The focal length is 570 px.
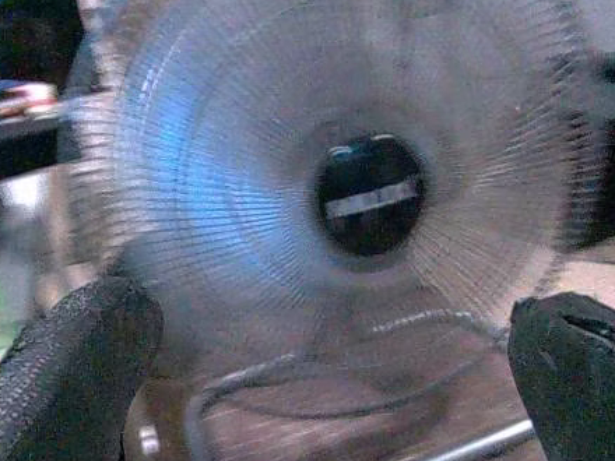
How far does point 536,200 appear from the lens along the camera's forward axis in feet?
1.443

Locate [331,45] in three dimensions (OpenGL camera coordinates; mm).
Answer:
(15, 116, -366)

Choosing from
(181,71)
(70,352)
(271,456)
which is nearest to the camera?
(70,352)

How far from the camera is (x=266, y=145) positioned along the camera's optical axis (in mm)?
376

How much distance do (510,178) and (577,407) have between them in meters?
0.373

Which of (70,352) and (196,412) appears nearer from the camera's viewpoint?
(70,352)

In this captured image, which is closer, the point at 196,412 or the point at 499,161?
the point at 499,161

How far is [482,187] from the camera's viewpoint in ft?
1.396

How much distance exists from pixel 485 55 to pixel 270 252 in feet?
0.647

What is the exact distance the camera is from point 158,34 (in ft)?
1.167

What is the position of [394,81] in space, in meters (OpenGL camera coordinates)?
(0.056, 0.096, -0.376)

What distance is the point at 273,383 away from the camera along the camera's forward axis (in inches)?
25.52

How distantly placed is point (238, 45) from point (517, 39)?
0.189 m

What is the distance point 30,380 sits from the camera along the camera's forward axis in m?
0.064

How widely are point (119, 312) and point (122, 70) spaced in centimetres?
31.8

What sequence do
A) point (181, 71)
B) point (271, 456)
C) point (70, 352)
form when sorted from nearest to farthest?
point (70, 352), point (181, 71), point (271, 456)

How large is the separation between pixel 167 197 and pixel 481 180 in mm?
226

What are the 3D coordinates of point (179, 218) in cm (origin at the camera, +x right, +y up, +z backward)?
(-8.8, 0.8, -38.5)

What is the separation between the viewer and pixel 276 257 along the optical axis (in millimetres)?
398

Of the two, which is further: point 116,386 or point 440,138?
point 440,138

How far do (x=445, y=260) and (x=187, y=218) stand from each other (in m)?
0.196

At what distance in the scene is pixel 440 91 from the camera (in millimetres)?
387

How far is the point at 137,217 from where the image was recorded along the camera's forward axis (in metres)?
0.383
